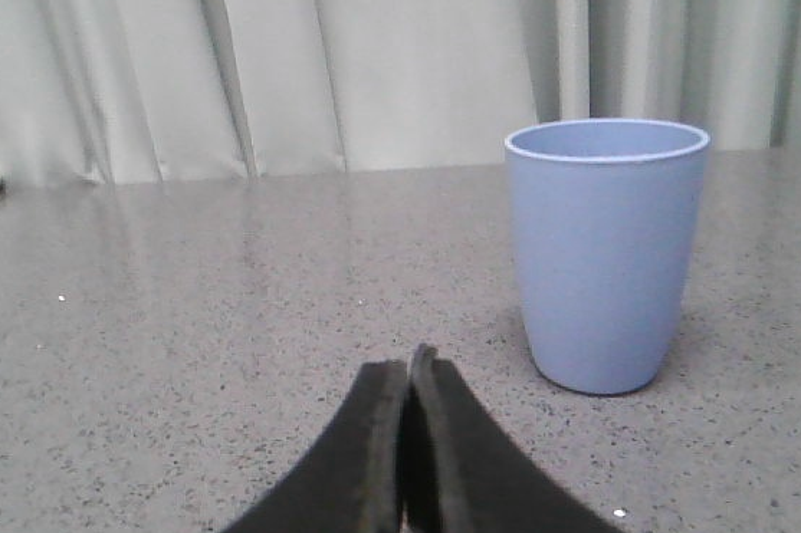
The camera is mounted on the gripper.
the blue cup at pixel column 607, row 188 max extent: 11.9cm.
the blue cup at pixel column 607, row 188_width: 6.8cm.
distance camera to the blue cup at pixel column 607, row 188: 25.1cm.
